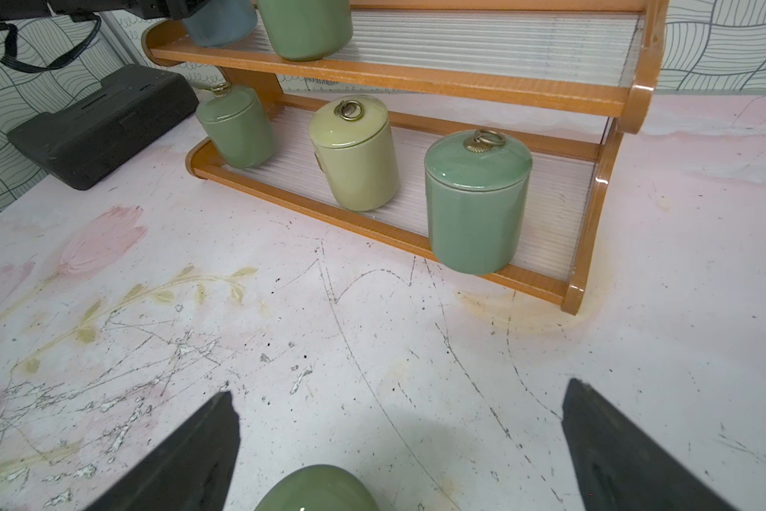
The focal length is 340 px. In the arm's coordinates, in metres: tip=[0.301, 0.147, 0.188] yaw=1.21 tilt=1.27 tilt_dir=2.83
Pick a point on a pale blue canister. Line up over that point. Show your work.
Pale blue canister: at (219, 20)
Going straight down, the gripper lands at: (443, 508)
Error right in the picture ≈ -0.187 m
Error up in the picture ≈ 0.345 m
Picture right, in the arm's axes = (cos(yaw), sin(yaw)) = (cos(1.21), sin(1.21)) = (0.353, 0.936)
Picture up, in the arm's axes = (-sin(yaw), cos(yaw)) = (-0.936, 0.353)
Move = error right × picture right + error up × picture up = -0.187 × (0.353, 0.936) + 0.345 × (-0.936, 0.353) = (-0.389, -0.053) m
New position = tip + move = (0.301, 0.147) + (-0.389, -0.053) = (-0.088, 0.094) m
Distance to move = √((-0.389)² + (-0.053)²) = 0.393 m
Lined up to begin with (within 0.02 m)? 0.393 ≥ 0.02, so no
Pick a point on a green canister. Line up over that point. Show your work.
Green canister: at (317, 495)
Going straight down, the gripper lands at: (443, 508)
Error right in the picture ≈ -0.055 m
Error up in the picture ≈ -0.004 m
Picture right, in the arm's axes = (cos(yaw), sin(yaw)) = (cos(1.21), sin(1.21)) = (0.353, 0.936)
Picture up, in the arm's axes = (-sin(yaw), cos(yaw)) = (-0.936, 0.353)
Move = error right × picture right + error up × picture up = -0.055 × (0.353, 0.936) + (-0.004) × (-0.936, 0.353) = (-0.016, -0.053) m
New position = tip + move = (0.301, 0.147) + (-0.016, -0.053) = (0.285, 0.094) m
Distance to move = √((-0.016)² + (-0.053)²) = 0.055 m
Lined up to begin with (within 0.02 m)? 0.055 ≥ 0.02, so no
